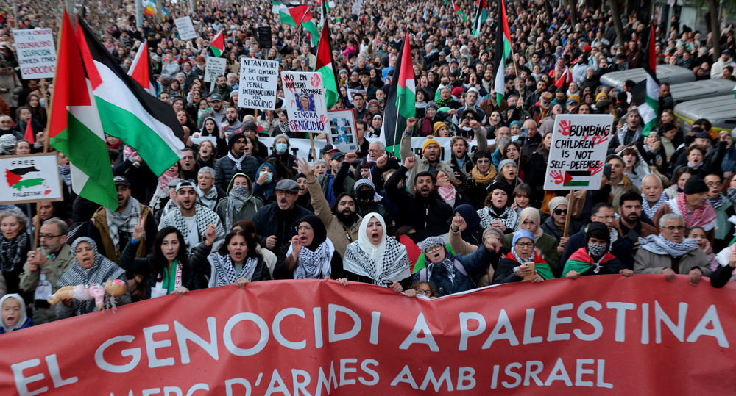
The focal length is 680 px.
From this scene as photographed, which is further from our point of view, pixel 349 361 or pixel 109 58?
pixel 109 58

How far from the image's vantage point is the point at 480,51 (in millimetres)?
19609

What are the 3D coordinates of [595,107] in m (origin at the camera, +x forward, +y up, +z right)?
(10.81, 1.44, 3.61)

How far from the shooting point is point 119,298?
15.1 ft

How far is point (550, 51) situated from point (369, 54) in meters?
5.48

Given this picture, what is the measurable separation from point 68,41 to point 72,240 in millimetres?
1708

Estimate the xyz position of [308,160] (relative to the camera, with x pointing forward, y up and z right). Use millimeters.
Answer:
(9695, 534, -844)

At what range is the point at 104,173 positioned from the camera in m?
5.39

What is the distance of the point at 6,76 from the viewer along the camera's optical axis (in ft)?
40.1

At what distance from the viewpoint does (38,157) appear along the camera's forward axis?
5.14 m

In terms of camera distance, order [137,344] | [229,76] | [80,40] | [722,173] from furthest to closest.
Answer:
[229,76]
[722,173]
[80,40]
[137,344]

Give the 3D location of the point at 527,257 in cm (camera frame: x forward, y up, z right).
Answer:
(508, -44, 119)

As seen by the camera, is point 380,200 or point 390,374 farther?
point 380,200

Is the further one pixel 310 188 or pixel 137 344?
pixel 310 188

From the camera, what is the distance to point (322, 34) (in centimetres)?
990

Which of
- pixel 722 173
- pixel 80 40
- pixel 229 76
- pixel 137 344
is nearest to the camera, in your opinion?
pixel 137 344

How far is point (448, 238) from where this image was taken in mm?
5801

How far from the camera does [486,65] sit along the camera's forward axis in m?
16.6

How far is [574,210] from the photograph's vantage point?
21.7 feet

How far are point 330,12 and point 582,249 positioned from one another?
3956cm

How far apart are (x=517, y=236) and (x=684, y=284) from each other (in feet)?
3.91

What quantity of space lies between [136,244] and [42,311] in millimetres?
817

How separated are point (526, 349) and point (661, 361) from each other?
88 cm
